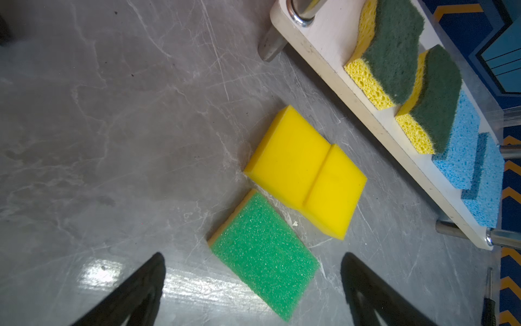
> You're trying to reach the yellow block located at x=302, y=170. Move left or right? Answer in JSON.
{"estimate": "right"}
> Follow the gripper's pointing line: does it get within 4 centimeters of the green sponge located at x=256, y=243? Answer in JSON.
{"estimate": false}
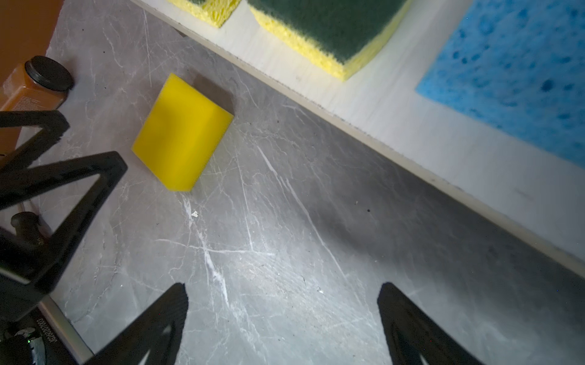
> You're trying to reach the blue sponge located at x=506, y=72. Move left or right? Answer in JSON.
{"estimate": "right"}
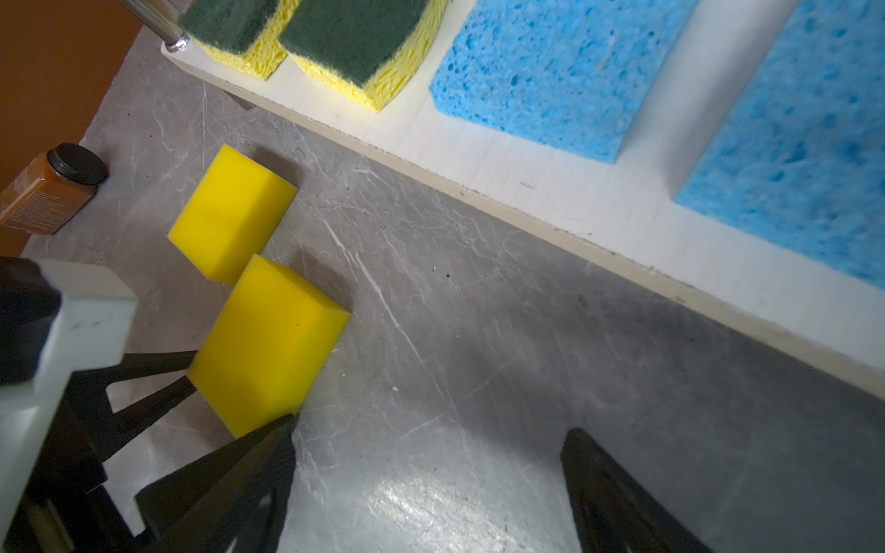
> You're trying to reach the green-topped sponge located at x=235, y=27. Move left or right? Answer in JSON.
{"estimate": "left"}
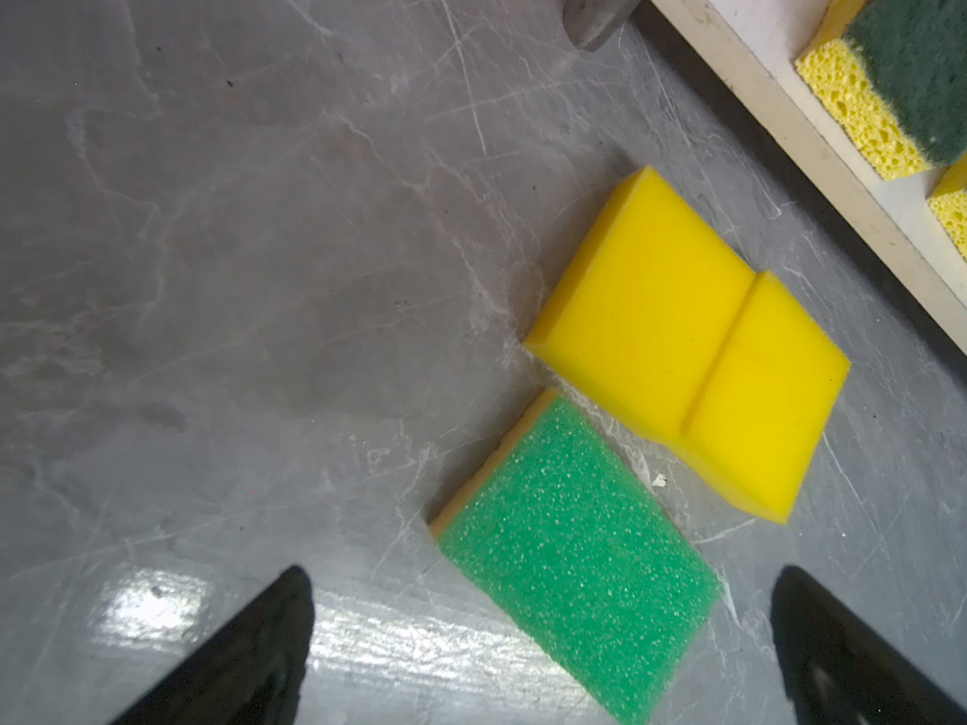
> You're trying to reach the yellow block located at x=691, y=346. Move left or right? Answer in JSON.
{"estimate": "right"}
